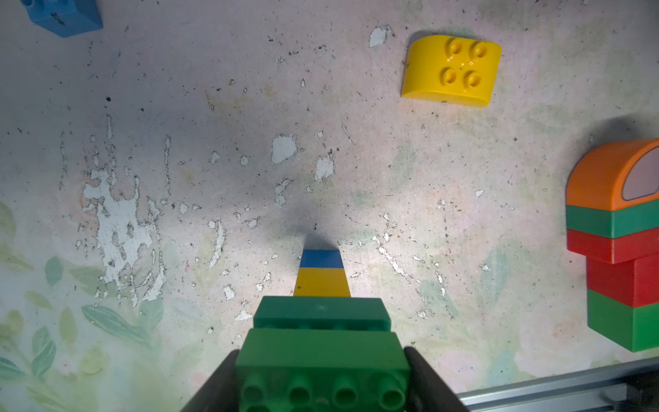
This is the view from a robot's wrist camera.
from the fingertips, is the blue brick at (67, 18) under 20 cm away
Options: Yes | No
=> No
Depth estimate for the green lego brick at (300, 369), please.
Options: 7.6 cm | 12.2 cm | 19.5 cm
=> 7.6 cm
How far sideways must you move the gripper to be aligned with the green lego brick at (300, 369)?
=> Left: 0.7 cm.
